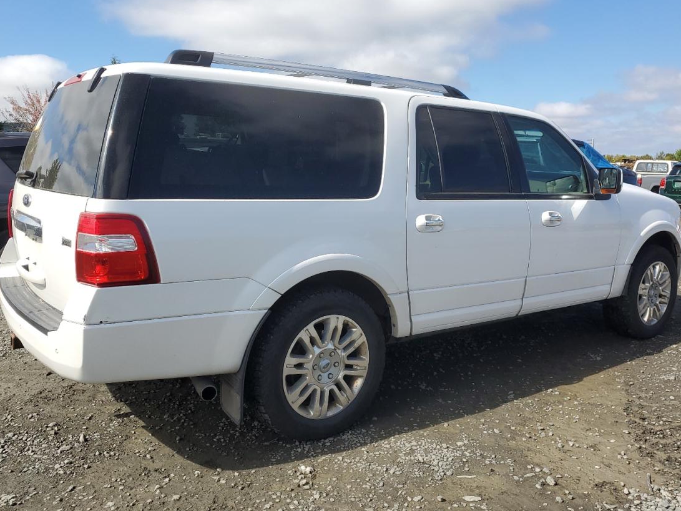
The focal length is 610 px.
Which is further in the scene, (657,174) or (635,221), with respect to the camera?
(657,174)

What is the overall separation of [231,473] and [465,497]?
118 centimetres

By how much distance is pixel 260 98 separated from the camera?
318 cm

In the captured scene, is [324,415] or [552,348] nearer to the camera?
[324,415]

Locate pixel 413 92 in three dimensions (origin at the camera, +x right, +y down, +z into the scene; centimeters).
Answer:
(47, -106, 393)

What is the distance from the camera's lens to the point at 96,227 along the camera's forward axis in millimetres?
2686

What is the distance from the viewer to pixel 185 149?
292cm

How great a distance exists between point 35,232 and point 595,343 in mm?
4412

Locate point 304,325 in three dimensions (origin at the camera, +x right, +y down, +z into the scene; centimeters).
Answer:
(-19, 37, 325)

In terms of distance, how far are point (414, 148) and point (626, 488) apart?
217 cm

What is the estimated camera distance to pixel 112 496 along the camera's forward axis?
2.91 meters

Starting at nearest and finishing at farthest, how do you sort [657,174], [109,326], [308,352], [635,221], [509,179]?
1. [109,326]
2. [308,352]
3. [509,179]
4. [635,221]
5. [657,174]

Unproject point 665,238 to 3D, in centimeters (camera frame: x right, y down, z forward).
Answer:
(294, -15, 542)

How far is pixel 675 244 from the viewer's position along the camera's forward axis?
5410 millimetres

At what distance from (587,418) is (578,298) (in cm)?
117

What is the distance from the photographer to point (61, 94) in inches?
140

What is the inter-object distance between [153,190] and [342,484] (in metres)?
1.69

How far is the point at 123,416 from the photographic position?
12.3 ft

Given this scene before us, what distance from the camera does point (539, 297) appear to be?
14.4ft

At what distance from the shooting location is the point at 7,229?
6.59m

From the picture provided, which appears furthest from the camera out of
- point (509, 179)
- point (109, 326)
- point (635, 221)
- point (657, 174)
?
point (657, 174)

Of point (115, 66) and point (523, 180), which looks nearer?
point (115, 66)

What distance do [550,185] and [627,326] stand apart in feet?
5.21
